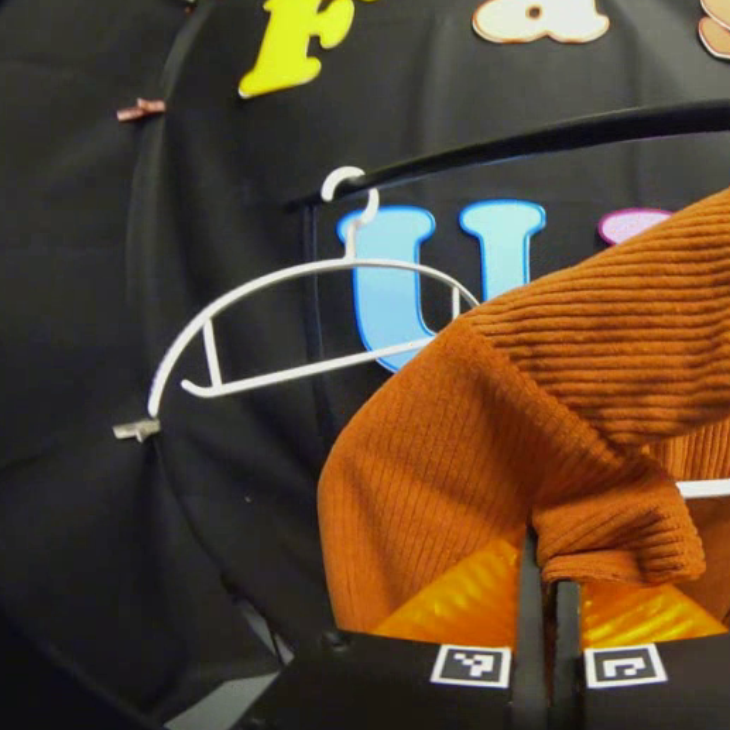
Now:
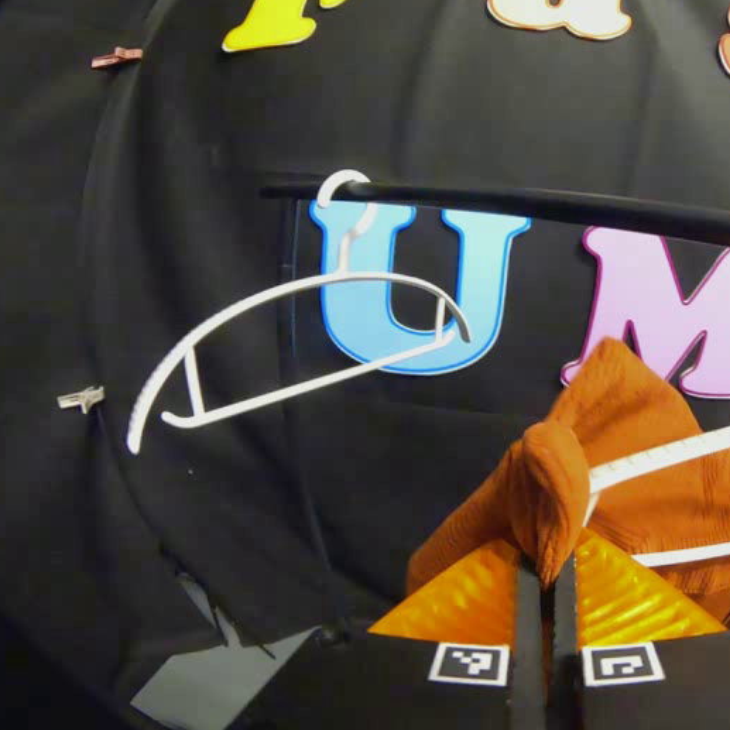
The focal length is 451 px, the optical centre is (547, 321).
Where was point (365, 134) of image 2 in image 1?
[380, 158]
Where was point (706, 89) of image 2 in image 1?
[695, 73]
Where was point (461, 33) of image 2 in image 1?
[453, 54]
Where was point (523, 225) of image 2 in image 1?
[538, 220]
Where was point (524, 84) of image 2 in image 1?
[520, 93]
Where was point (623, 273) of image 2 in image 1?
hidden
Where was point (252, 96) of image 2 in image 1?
[273, 137]
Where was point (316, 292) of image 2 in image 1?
[348, 305]
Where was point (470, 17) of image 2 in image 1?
[460, 39]
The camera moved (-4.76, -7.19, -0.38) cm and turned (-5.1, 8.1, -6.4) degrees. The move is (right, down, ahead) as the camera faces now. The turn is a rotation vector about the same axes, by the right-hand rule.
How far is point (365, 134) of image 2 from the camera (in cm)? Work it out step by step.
Same point in image 1: (380, 158)
Lens distortion: too large to triangulate
Estimated depth ≈ 60.1 cm
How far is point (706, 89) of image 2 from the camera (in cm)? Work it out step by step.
Same point in image 1: (695, 73)
Lens distortion: too large to triangulate
Estimated depth ≈ 62.9 cm
